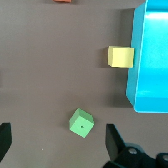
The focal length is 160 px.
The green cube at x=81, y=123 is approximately 8.0cm in width.
